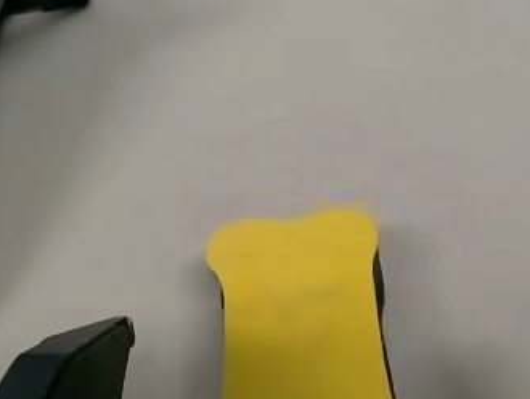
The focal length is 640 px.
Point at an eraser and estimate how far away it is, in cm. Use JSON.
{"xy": [310, 382], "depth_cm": 11.1}
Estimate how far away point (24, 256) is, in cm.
15.9
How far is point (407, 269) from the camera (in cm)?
14.2
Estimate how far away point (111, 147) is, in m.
0.177
